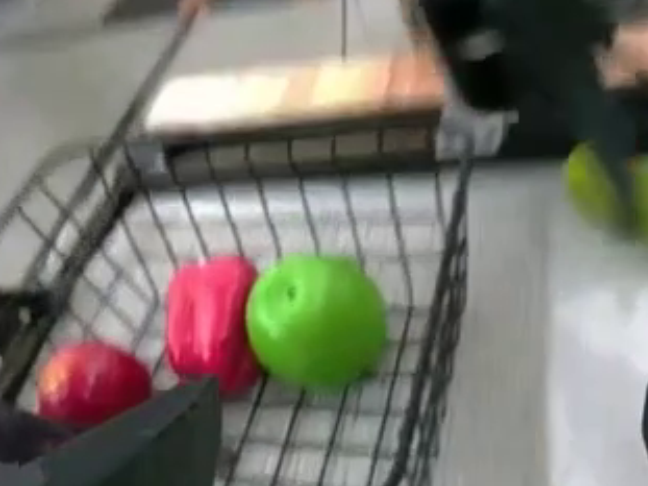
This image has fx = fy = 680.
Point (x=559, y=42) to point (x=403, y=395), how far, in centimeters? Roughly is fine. 23 cm.
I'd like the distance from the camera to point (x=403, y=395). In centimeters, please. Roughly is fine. 37 cm.
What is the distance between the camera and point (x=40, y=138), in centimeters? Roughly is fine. 246 cm.
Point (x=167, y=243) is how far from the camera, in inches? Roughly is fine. 21 in.
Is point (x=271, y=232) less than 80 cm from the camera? Yes.
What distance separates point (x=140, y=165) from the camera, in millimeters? 573 mm.
